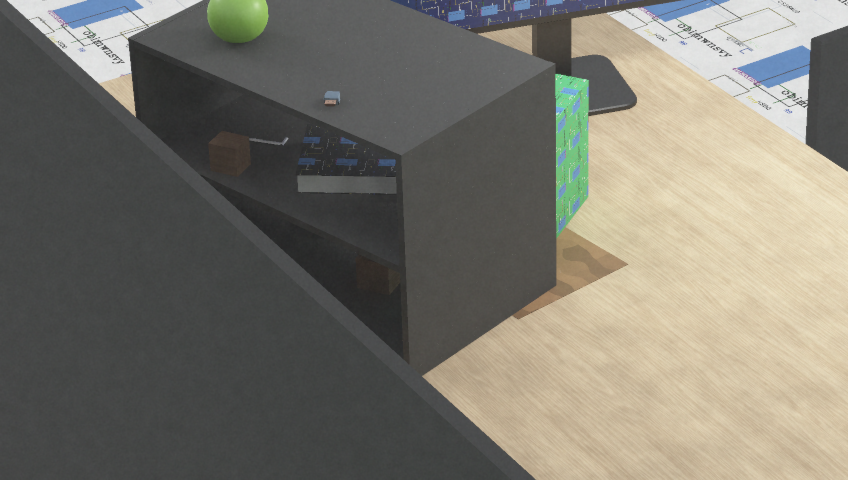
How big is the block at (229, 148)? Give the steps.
Real span ≈ 6.0 cm
Edge pixels: (228, 132), (231, 175)
Span in pixels = √((231 − 228)² + (175 − 132)²) = 43 px
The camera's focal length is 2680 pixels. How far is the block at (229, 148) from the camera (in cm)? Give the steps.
Distance from the camera = focal length × real span ÷ span in pixels = 2680 × 6.0 ÷ 43 = 374.0 cm
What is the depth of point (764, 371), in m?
3.50
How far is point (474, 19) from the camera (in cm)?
402.2
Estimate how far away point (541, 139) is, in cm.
353.1
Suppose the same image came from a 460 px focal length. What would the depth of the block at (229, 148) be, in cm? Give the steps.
Distance from the camera = focal length × real span ÷ span in pixels = 460 × 6.0 ÷ 43 = 64.2 cm
